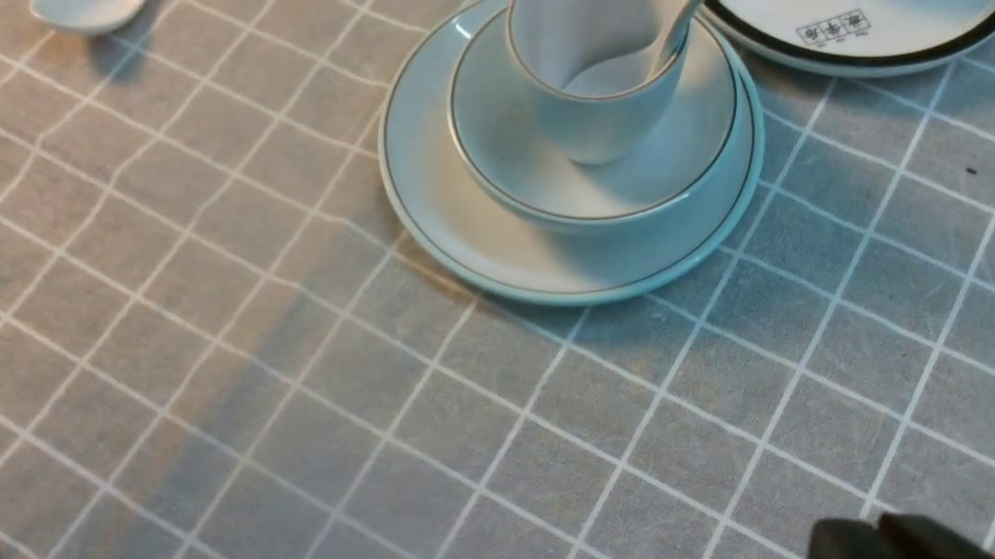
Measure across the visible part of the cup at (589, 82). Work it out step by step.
Real size ≈ 6.5 cm
Opposite edges: (514, 82), (677, 82)
Size in pixels = 677 - 514 = 163 px
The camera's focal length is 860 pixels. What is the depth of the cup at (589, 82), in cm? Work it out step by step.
Depth = focal length · real size / size in pixels = 860 · 6.5 / 163 = 34.3 cm
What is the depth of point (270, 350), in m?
0.398
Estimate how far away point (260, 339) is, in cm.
40.0
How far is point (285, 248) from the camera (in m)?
0.417
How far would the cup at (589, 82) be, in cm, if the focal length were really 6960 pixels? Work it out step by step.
Depth = focal length · real size / size in pixels = 6960 · 6.5 / 163 = 277.5 cm
